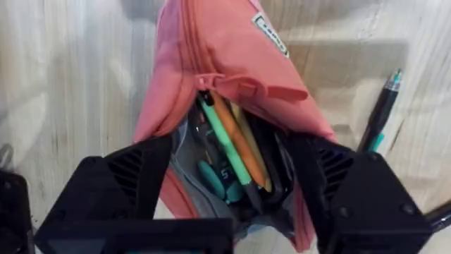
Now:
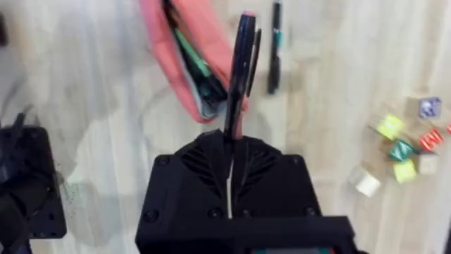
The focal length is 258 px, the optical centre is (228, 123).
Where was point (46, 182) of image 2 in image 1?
[15, 240]
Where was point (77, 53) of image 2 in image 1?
[71, 98]
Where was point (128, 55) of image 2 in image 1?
[138, 115]
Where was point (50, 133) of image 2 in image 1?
[29, 185]
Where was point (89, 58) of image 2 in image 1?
[87, 107]
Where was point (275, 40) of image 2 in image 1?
[369, 146]
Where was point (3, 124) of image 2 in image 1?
out of view
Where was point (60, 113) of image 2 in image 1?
[44, 165]
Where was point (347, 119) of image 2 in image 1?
out of view
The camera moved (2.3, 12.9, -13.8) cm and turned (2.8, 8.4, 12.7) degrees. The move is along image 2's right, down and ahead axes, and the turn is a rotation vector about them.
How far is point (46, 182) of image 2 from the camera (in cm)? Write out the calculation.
In image 1: (15, 240)
Lens distortion: small
Corrected for the turn = (15, 240) rotated by (-2.8, -8.4, -12.7) degrees = (-26, 331)
Shift in y = 331 − 182 = 149 px
Pixels from centre = 331 − 123 = 208 px
Depth = (focal length × move down − pixels from centre × move ahead) ÷ shift = (258 × 12.9 − 208 × (-13.8)) ÷ 149 = (3328.2 − (-2870.4)) ÷ 149 = 6198.6 ÷ 149 = 41.6 cm
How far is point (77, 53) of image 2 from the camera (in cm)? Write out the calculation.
In image 1: (71, 98)
Lens distortion: small
Corrected for the turn = (71, 98) rotated by (-2.8, -8.4, -12.7) degrees = (13, 152)
Shift in y = 152 − 53 = 99 px
Pixels from centre = 152 − 123 = 29 px
Depth = (focal length × move down − pixels from centre × move ahead) ÷ shift = (258 × 12.9 − 29 × (-13.8)) ÷ 99 = (3328.2 − (-400.2)) ÷ 99 = 3728.4 ÷ 99 = 37.7 cm
